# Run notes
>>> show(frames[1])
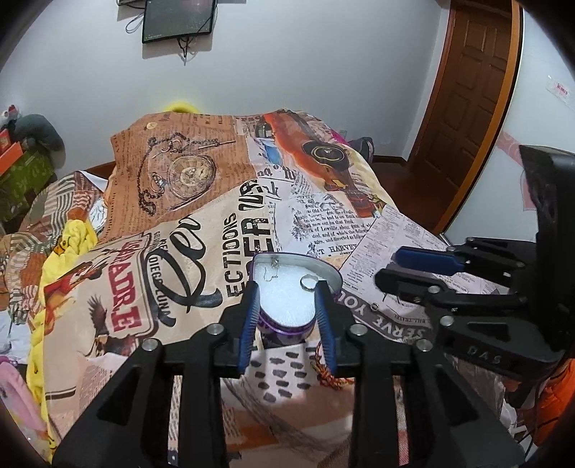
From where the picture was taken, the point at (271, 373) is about 16.5 cm away.
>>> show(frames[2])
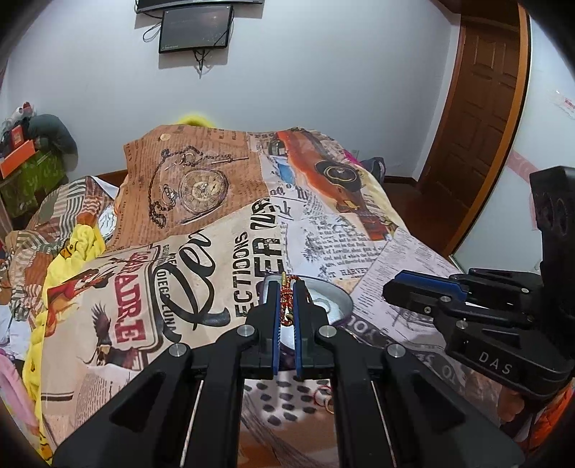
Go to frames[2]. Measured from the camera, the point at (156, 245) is 39.7 cm away.
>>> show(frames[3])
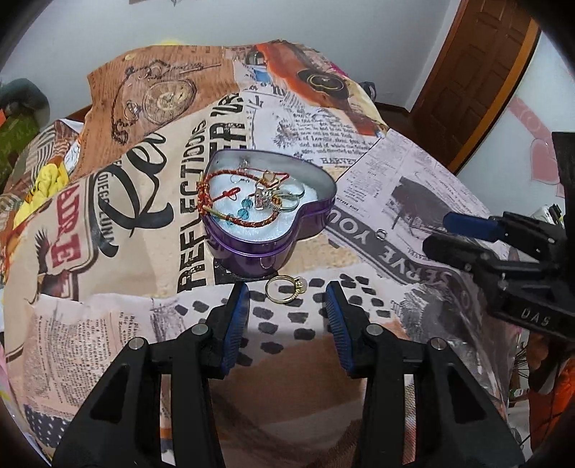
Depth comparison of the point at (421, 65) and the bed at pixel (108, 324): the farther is the point at (421, 65).
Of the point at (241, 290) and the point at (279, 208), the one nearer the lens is the point at (241, 290).
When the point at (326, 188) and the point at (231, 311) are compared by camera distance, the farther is the point at (326, 188).
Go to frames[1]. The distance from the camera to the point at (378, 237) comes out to 33.4 cm.
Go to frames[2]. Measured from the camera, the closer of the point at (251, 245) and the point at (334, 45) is the point at (251, 245).
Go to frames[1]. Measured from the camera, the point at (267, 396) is 14.7 cm away.
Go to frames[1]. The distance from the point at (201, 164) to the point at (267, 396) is 52.1 cm.
